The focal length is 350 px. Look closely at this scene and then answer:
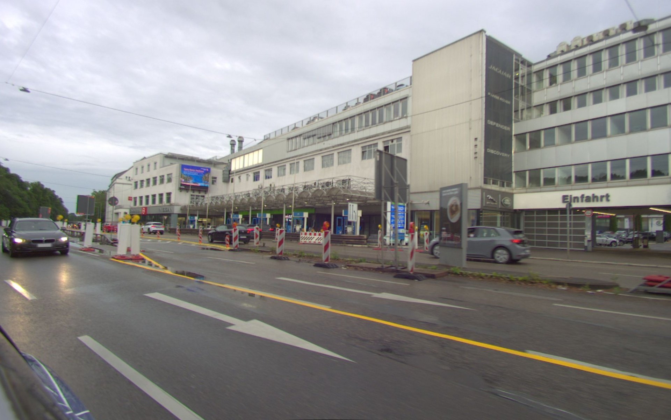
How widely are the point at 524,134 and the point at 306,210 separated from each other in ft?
95.7

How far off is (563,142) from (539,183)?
635 centimetres

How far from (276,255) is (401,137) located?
27.2 metres

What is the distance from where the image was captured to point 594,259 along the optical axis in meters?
17.3

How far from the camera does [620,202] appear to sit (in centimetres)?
2669

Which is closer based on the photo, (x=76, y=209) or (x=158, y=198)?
(x=76, y=209)

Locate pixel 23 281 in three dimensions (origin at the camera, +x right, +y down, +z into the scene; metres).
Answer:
(-6.91, 1.59, 7.86)

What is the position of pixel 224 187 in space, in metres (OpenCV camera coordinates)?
(-23.20, -4.53, 76.24)

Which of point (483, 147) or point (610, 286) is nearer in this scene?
point (610, 286)

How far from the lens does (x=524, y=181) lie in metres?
35.3

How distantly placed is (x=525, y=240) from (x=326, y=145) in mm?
37493

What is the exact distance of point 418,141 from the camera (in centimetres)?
3596

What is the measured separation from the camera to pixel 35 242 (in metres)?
13.7

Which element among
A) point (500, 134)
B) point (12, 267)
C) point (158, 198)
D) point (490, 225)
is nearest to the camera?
point (12, 267)

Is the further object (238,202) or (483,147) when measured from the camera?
(238,202)

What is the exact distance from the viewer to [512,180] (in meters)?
33.7

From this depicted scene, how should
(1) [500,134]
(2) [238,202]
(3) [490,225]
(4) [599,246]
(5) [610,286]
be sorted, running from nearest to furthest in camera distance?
(5) [610,286] < (3) [490,225] < (4) [599,246] < (1) [500,134] < (2) [238,202]

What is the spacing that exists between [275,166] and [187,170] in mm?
21981

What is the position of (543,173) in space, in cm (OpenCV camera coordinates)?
(1936, -310, 3172)

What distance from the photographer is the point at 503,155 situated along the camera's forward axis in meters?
33.1

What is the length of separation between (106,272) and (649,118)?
126 feet

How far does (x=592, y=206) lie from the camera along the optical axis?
2879 centimetres

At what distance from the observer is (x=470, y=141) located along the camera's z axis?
103 feet
